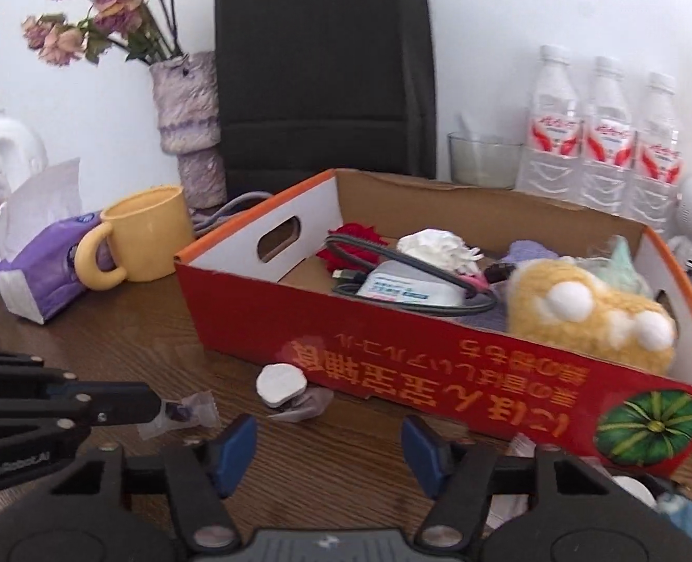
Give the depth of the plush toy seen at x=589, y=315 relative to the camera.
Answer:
16.2 cm
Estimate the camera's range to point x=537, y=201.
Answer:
32.0 cm
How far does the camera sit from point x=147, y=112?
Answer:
64.1 cm
